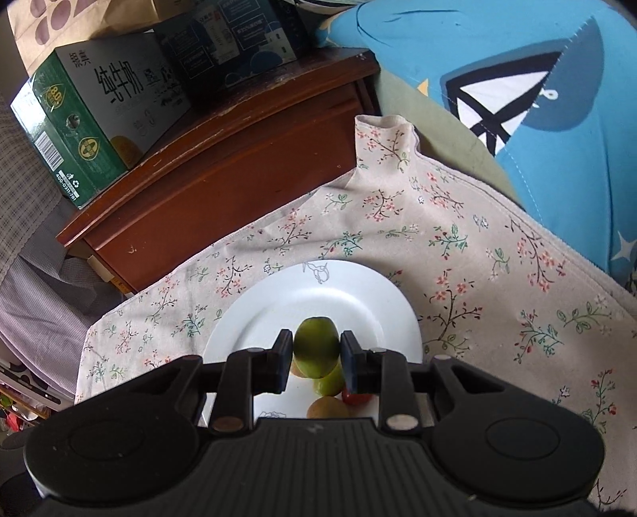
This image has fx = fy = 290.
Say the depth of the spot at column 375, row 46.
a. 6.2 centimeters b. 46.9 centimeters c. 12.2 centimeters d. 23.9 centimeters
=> d
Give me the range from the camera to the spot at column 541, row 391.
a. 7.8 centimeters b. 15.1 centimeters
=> b
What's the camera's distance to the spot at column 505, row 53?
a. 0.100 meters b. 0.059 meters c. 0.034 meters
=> a
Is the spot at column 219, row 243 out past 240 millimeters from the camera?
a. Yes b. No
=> a
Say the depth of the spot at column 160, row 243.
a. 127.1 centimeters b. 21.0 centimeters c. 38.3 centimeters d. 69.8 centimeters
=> c
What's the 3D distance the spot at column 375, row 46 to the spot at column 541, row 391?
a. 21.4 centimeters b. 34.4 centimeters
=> b
